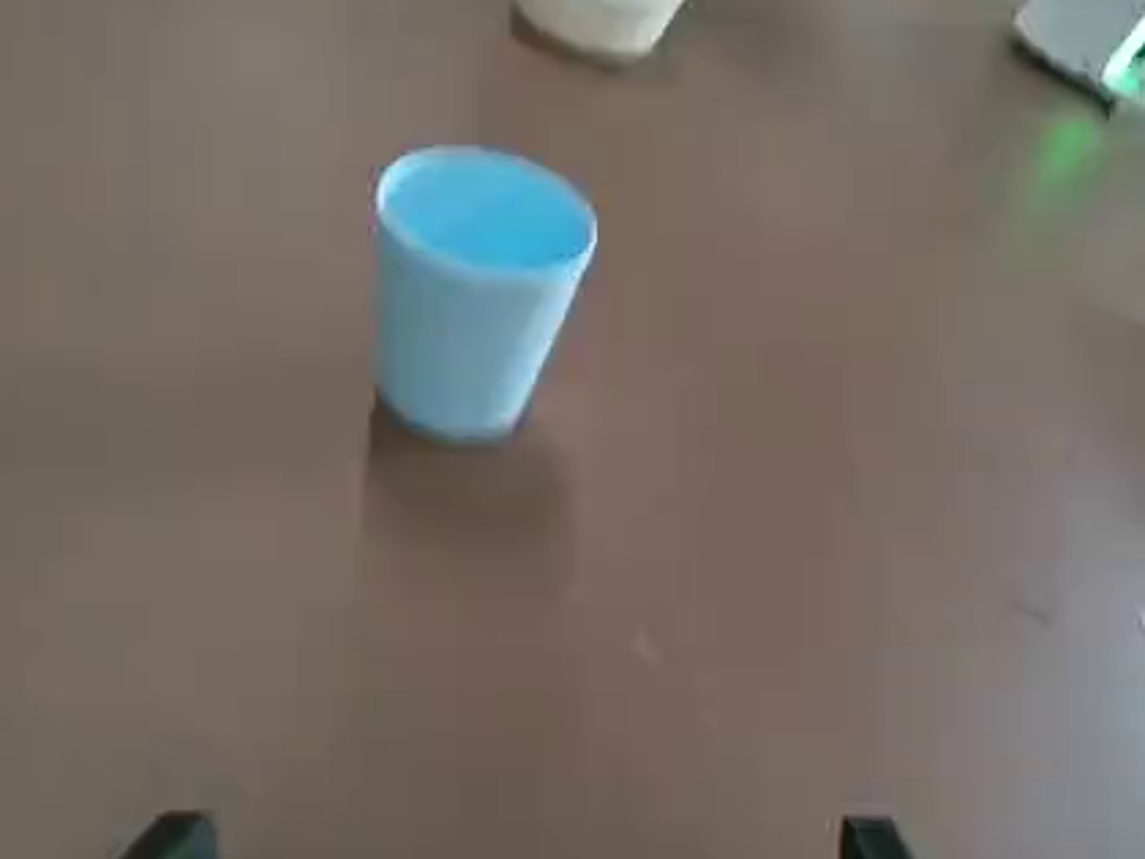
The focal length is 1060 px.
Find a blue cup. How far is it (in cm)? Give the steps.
Position in the image: (486, 233)
Edge pixels: (486, 151), (486, 440)
Apparent size = 440 − 151 = 289 px
Actual size ≈ 10.7 cm
Distance = focal length × actual size ÷ apparent size = 1060 × 10.7 ÷ 289 = 39.2 cm
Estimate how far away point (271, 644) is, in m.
0.32
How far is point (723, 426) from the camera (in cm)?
44.9
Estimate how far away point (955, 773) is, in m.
0.36
